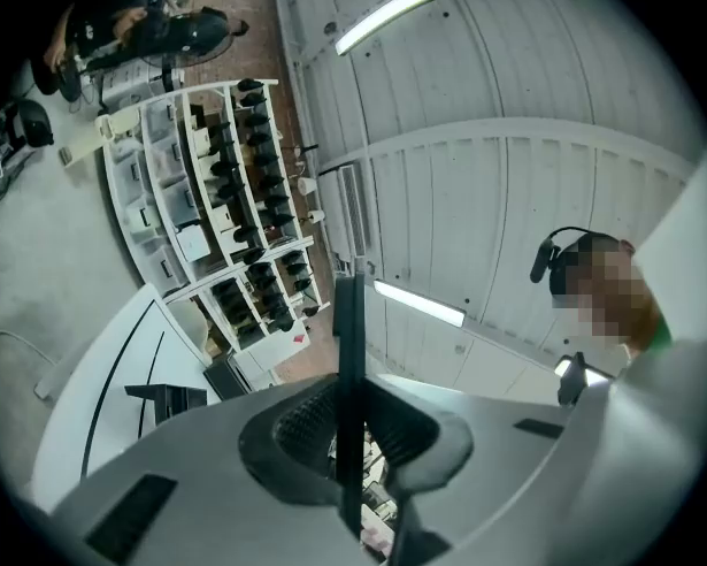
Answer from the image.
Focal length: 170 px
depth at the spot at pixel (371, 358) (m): 4.19
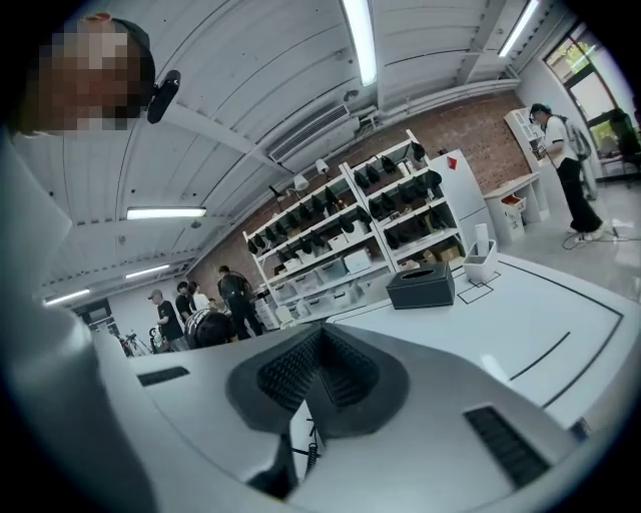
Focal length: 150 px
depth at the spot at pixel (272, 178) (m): 3.08
